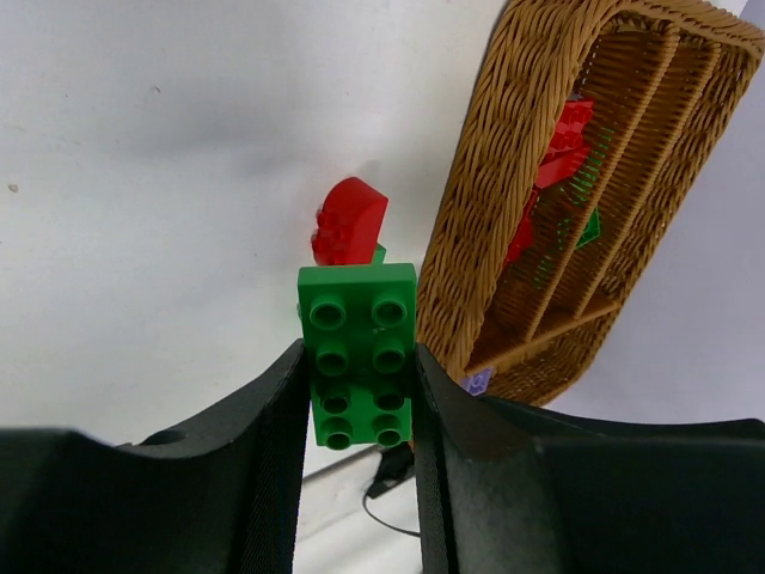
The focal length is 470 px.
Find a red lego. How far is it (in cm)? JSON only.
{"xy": [349, 218], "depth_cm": 24.8}
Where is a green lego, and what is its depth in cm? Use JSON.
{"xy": [356, 319], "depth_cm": 12.5}
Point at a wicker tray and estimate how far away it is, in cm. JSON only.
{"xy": [665, 66], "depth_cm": 28.8}
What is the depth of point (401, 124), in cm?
26.8
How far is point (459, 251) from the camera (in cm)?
32.8
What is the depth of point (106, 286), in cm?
21.3
